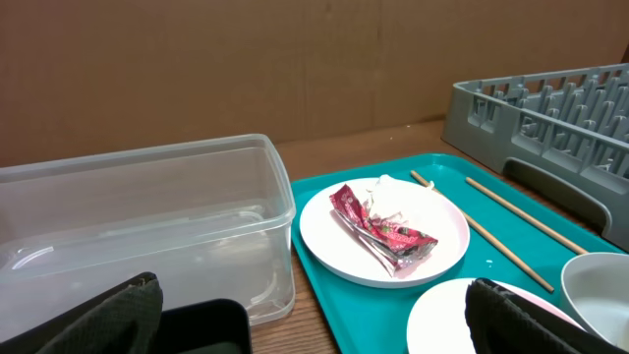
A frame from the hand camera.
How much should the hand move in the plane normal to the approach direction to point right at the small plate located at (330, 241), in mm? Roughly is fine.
Right 17 millimeters and down 149 millimeters
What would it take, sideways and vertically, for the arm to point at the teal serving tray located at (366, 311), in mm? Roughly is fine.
Right 46 millimeters and down 161 millimeters
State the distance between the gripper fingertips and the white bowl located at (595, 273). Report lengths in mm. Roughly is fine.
~305 millimeters
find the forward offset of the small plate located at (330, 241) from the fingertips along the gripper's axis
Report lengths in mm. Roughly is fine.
~219 millimeters
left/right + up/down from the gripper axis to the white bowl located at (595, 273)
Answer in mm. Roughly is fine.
Right 242 millimeters and down 123 millimeters
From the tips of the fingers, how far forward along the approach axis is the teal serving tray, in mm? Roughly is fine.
~133 millimeters
